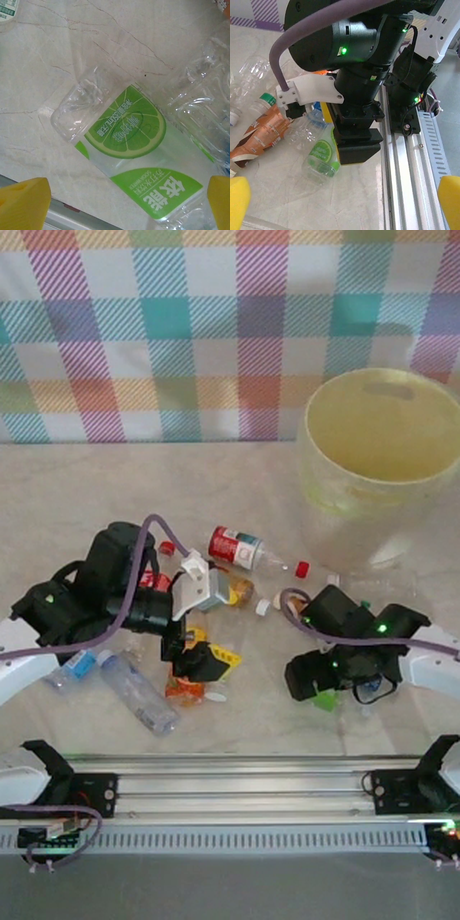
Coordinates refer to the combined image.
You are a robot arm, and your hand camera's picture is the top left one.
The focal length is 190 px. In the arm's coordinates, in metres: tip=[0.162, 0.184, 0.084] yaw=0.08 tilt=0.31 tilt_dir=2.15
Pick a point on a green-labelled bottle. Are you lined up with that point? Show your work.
Green-labelled bottle: pixel (132, 139)
Where the gripper would land: (132, 169)
Offset right in the picture ~ 0.001 m
Offset up in the picture ~ 0.019 m
Picture right, in the arm's axes = (cos(yaw), sin(yaw)) = (cos(0.08), sin(0.08)) = (0.997, 0.080)
Picture up, in the arm's axes = (-sin(yaw), cos(yaw)) = (-0.080, 0.997)
Move = offset right * picture right + offset up * picture up = 0.001 * (0.997, 0.080) + 0.019 * (-0.080, 0.997) = (-0.001, 0.019) m
Target = tip + move = (0.162, 0.184) + (-0.001, 0.019) = (0.161, 0.203) m
Distance to move = sqrt((-0.001)**2 + 0.019**2) = 0.019 m
Lined up (within 0.02 m)? 0.019 < 0.02, so yes
